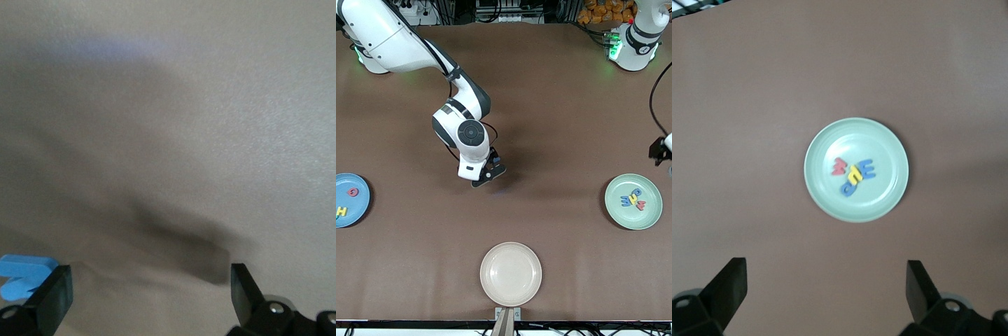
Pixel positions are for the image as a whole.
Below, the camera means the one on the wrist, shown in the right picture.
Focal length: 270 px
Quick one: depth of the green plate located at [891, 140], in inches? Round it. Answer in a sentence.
The distance from the camera to the green plate located at [891, 140] is 20 in.

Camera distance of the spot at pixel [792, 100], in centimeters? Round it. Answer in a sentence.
The camera is separated from the spot at pixel [792, 100] by 54 cm.

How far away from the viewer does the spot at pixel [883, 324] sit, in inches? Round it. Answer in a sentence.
The camera is separated from the spot at pixel [883, 324] by 23 in.

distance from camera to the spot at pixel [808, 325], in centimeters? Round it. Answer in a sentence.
The distance between the lens and the spot at pixel [808, 325] is 61 cm.

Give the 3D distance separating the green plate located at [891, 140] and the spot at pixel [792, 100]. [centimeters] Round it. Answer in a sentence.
Measured point to point, the green plate located at [891, 140] and the spot at pixel [792, 100] are 21 cm apart.

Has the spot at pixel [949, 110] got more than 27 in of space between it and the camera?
No.

